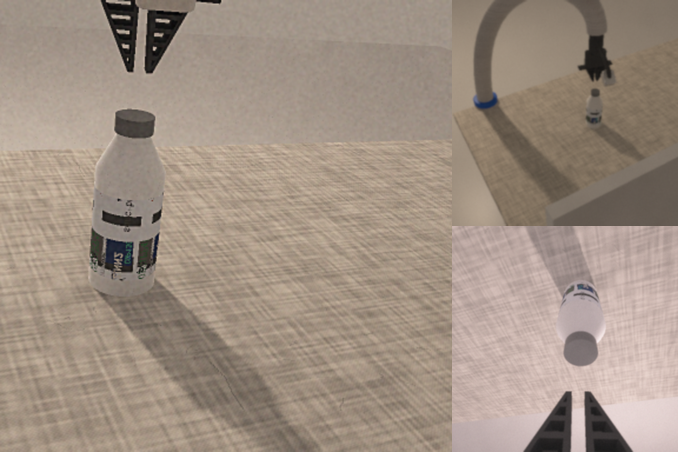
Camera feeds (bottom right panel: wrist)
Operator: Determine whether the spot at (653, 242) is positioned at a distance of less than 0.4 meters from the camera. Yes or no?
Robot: yes
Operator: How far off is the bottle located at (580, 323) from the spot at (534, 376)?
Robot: 26.1 centimeters
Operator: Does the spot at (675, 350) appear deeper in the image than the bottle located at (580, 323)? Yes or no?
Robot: yes
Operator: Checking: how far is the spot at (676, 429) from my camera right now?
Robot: 177.0 centimeters
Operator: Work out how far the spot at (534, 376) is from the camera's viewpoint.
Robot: 36.7 centimeters
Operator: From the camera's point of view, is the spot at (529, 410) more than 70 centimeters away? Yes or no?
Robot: no
